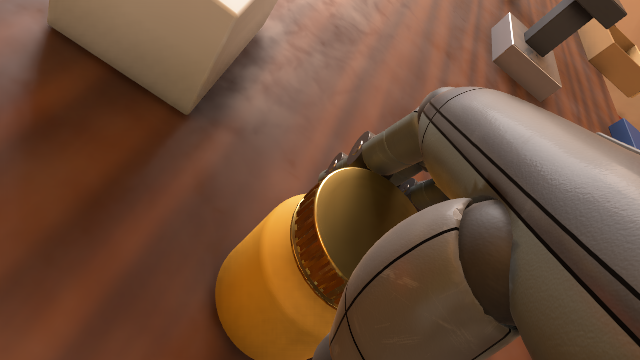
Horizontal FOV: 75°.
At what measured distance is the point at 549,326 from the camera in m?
0.066

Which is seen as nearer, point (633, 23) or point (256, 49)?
point (256, 49)

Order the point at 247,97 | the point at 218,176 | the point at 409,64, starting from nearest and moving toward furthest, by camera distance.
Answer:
1. the point at 218,176
2. the point at 247,97
3. the point at 409,64

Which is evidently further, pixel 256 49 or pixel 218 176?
pixel 256 49

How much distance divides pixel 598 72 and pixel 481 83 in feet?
1.915

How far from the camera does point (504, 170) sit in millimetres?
88

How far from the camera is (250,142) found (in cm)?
27.2

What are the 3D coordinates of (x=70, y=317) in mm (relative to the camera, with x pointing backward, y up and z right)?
(-171, -56, -102)

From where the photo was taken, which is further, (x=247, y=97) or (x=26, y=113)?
(x=247, y=97)

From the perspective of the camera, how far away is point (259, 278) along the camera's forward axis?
0.550 feet

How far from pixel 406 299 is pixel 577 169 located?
4.1cm

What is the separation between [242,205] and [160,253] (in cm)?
5.6

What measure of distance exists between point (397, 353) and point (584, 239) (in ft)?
0.152

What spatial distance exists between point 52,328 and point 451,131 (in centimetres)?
16.7

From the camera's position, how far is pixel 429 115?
12.8cm

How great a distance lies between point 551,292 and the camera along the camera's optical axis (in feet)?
0.219

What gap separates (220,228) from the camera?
229mm

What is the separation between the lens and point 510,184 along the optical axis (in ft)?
0.278

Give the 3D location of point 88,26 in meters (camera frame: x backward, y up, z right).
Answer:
(-0.228, 0.083, -0.126)

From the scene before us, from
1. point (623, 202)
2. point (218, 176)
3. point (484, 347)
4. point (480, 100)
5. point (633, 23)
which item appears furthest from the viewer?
point (633, 23)

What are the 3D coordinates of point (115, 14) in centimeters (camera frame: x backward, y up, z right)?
(-21.8, 8.6, -10.6)

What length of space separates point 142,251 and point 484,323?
0.545ft

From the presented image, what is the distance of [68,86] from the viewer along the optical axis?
223 mm
